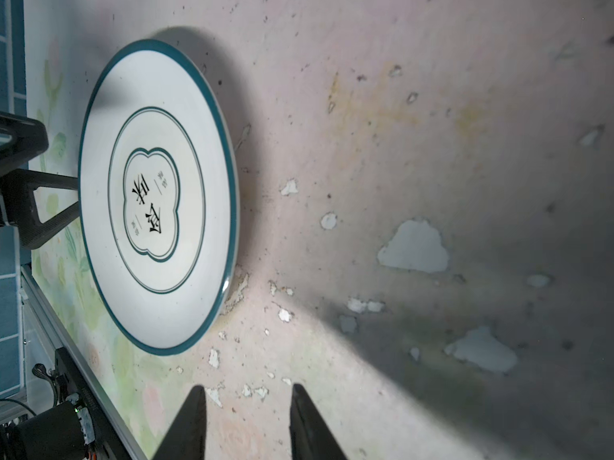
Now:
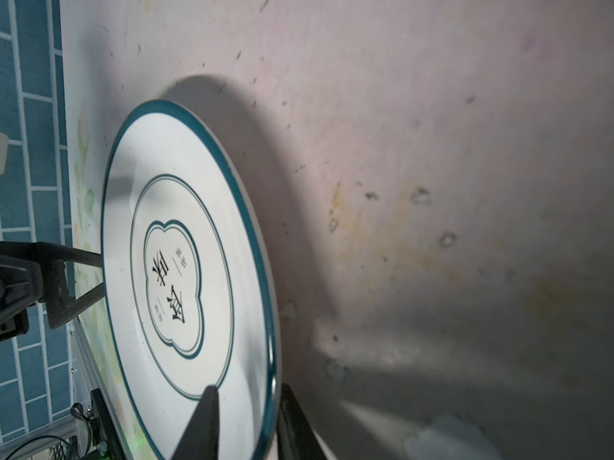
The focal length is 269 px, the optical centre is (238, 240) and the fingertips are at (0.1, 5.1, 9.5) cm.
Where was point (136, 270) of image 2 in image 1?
[113, 191]
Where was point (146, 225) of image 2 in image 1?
[128, 151]
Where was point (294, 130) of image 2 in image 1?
[301, 36]
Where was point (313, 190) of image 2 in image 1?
[316, 82]
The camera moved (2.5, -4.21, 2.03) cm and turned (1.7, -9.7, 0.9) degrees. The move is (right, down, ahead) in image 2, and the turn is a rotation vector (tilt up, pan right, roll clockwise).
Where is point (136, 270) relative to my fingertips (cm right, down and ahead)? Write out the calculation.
In image 1: (113, 191)
Lens distortion: small, but non-square pixels can throw off triangulation
Estimated depth ≈ 18.6 cm
Right of the camera ≈ -7.1 cm
Down from the camera ≈ 1.9 cm
Offset = (right, down, depth) − fingertips = (-7.1, 1.9, 18.6) − (0.1, 5.1, 9.5) = (-7.2, -3.2, 9.1) cm
Would the fingertips close on that exact spot? no
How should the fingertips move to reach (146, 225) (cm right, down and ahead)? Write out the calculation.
In image 1: (128, 151)
Lens distortion: small, but non-square pixels can throw off triangulation
Estimated depth ≈ 16.3 cm
Right of the camera = (x − centre x) × depth ÷ focal length = (146 − 238) × 16.3 ÷ 269 = -5.6 cm
Down from the camera = (y − centre y) × depth ÷ focal length = (225 − 240) × 16.3 ÷ 269 = -0.9 cm
Offset = (right, down, depth) − fingertips = (-5.6, -0.9, 16.3) − (0.1, 5.1, 9.5) = (-5.7, -6.0, 6.8) cm
Would the fingertips close on that exact spot? no
